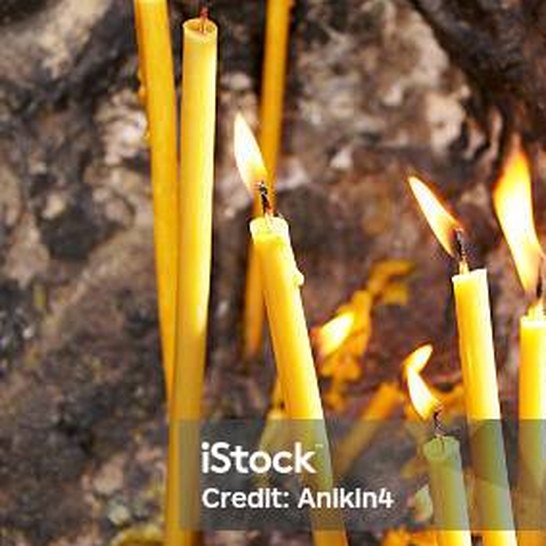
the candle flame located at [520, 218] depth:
0.478 meters
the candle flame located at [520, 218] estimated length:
0.029 meters
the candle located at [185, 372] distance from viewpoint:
0.524 meters
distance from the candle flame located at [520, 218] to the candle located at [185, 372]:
0.091 meters
